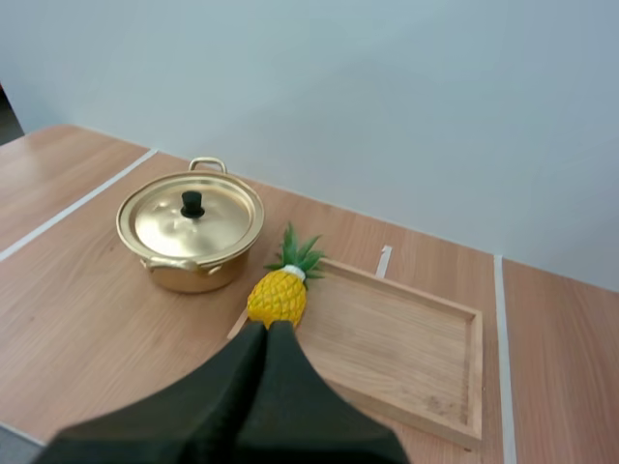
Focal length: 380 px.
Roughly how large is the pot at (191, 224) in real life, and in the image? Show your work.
Physical span ≈ 16.6 cm
Edges: (159, 178), (236, 277)
Span in pixels = sqrt((236 - 159)^2 + (277 - 178)^2) = 125 px
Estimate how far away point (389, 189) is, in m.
0.573
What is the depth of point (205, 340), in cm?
40.9
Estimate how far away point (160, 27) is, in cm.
53.4
